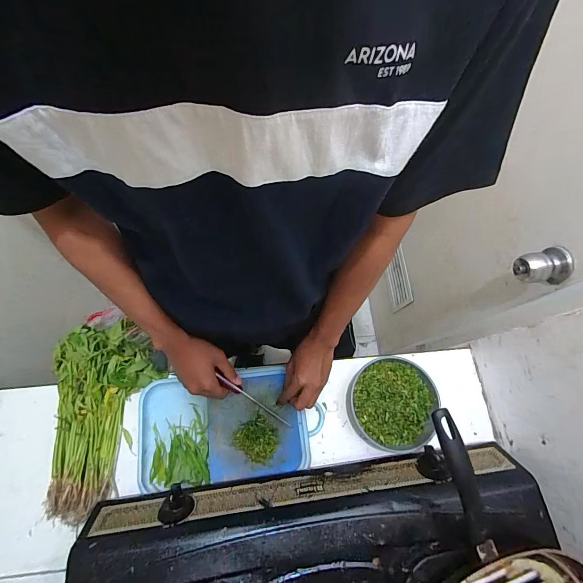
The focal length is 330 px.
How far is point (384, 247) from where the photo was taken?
0.412 m

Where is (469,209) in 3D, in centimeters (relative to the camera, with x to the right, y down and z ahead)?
(43.9, -20.5, 81.4)

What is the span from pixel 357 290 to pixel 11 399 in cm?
67.7

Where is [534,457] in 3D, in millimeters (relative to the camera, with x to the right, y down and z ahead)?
(405, 277, 562)

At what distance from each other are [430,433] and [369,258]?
35.9cm

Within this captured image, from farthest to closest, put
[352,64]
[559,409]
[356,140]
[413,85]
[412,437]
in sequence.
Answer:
1. [412,437]
2. [559,409]
3. [356,140]
4. [413,85]
5. [352,64]

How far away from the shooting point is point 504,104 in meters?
0.276

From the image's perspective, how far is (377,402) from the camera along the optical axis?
0.607m

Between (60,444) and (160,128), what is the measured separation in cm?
60.9

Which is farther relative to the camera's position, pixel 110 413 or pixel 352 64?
pixel 110 413

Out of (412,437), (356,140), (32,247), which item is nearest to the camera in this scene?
(356,140)

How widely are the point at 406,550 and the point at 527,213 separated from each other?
0.609 m

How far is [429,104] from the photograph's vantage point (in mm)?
222

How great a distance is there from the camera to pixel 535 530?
498 mm

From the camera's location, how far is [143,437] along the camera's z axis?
23.48 inches

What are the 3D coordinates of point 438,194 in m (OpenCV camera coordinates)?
(0.159, -0.105, 0.355)

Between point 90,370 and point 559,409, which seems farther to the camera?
point 90,370

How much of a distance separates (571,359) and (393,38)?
1.693 ft

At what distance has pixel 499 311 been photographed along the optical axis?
2.375 ft

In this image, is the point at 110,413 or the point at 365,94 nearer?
the point at 365,94

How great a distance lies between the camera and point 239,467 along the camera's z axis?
0.578 m

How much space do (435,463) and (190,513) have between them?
39.4cm

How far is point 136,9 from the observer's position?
0.235 m
